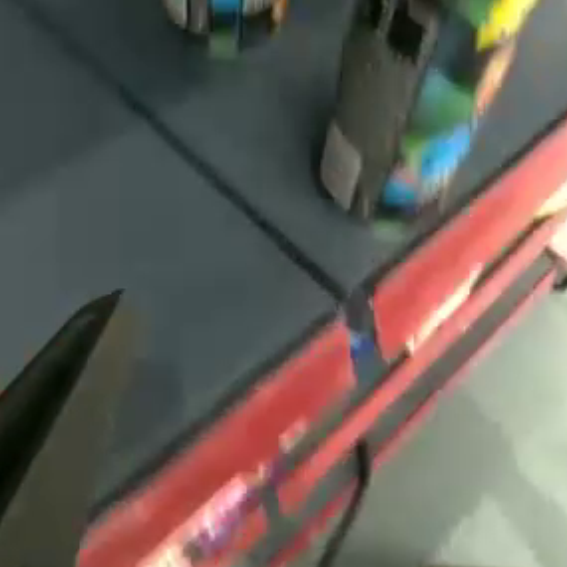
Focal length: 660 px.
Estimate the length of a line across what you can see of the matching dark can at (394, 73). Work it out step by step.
Physical size: about 6.3 cm
Opposite edges: (342, 52), (486, 111)
Size in pixels = sqrt((486 - 342)^2 + (111 - 52)^2) = 156 px
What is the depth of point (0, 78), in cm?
32.5
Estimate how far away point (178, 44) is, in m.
0.356
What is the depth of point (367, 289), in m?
0.308
